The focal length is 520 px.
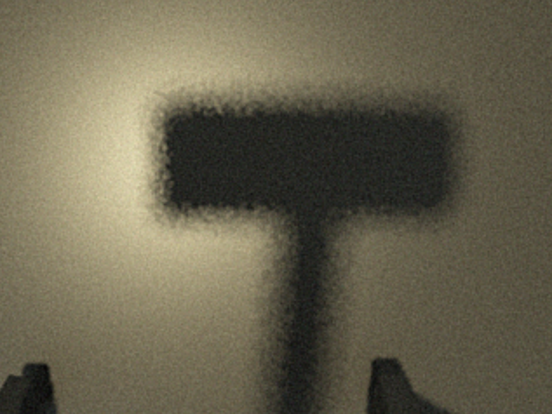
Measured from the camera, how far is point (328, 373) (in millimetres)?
135

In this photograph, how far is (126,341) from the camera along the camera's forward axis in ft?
0.426

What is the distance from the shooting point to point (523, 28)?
5.20 inches

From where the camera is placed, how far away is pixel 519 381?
0.465ft

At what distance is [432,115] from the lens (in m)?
0.132

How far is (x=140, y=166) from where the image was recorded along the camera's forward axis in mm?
126

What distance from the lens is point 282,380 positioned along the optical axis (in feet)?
0.441

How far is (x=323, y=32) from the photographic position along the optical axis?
0.128m
